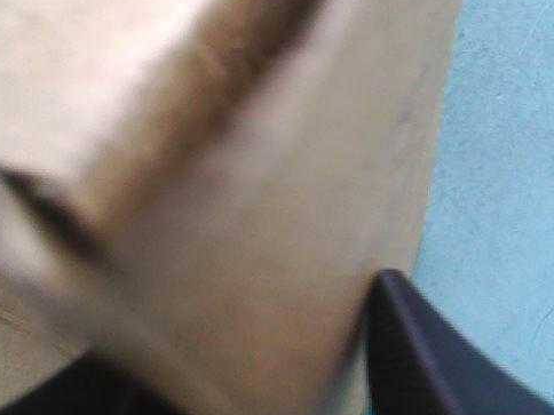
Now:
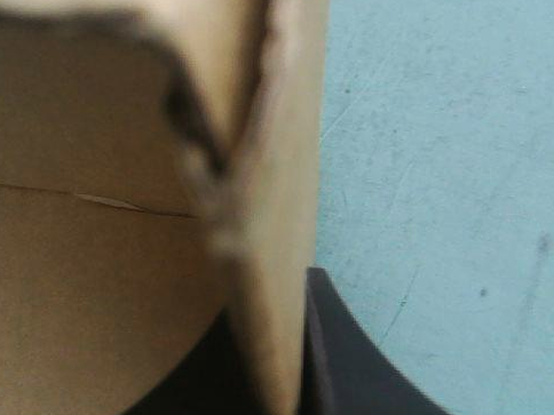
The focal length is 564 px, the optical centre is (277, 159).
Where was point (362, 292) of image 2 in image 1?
out of view
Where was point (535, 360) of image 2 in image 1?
out of view
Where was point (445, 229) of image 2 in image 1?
out of view
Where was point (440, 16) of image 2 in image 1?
out of view
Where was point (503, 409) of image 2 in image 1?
out of view
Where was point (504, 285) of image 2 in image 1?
out of view
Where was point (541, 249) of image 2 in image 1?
out of view
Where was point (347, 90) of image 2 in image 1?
out of view
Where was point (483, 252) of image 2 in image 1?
out of view
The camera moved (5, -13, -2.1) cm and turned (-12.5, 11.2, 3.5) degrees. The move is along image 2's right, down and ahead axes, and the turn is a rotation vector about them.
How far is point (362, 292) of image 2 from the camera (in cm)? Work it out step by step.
Same point in image 1: out of view, so can't triangulate
Estimated depth ≈ 26.4 cm
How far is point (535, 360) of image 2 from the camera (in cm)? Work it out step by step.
Same point in image 1: out of view, so can't triangulate
Estimated depth ≈ 25.7 cm
